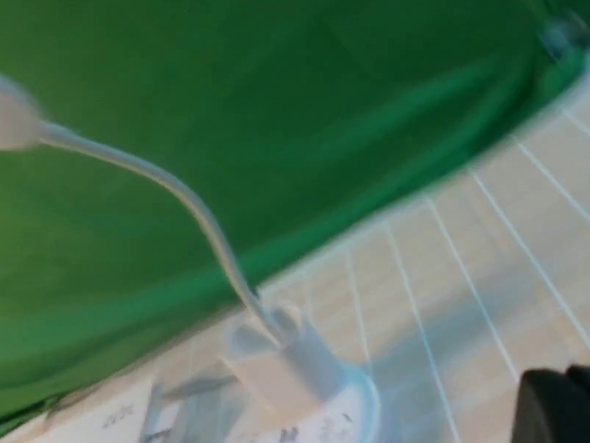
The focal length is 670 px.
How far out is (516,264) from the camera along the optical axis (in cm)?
48.9

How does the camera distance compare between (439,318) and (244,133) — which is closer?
(439,318)

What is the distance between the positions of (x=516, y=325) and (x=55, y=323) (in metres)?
0.492

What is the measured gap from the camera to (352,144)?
0.662 metres

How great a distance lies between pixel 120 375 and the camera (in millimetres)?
751

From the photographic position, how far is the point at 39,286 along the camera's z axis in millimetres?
703

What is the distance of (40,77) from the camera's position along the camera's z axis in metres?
0.604

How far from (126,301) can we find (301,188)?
0.225m

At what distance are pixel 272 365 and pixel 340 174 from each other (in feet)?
0.951

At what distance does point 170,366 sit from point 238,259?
0.435 ft

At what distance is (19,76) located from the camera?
601 millimetres

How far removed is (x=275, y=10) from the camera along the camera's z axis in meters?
0.602

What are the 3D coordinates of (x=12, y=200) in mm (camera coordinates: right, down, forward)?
(-271, -19, 656)

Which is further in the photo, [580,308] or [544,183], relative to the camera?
[544,183]

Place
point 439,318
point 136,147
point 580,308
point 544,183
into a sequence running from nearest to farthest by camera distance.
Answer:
point 580,308 → point 439,318 → point 544,183 → point 136,147

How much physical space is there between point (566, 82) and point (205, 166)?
1.183ft

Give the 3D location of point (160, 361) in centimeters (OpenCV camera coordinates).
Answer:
(-14.6, 15.2, 72.5)

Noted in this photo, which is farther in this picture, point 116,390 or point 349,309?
point 116,390

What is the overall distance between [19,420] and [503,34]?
0.662 m

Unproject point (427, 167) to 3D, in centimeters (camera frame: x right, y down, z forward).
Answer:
(13.3, -5.4, 66.7)

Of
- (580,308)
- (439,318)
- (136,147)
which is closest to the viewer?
(580,308)

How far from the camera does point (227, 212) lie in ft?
2.246

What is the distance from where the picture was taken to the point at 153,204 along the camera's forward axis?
67.3 centimetres
